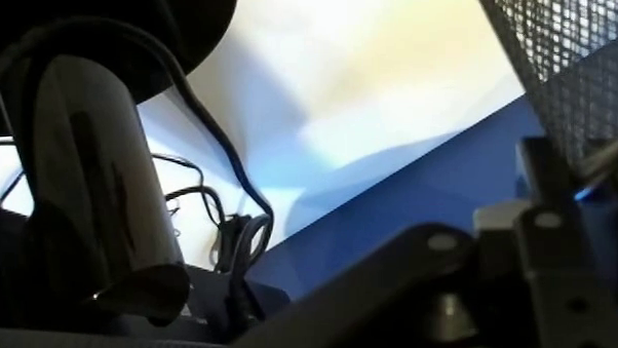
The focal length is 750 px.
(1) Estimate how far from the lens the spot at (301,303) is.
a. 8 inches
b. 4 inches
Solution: b.
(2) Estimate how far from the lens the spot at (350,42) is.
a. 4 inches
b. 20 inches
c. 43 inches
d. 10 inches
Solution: b.
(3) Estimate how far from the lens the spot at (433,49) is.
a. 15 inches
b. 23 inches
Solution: b.
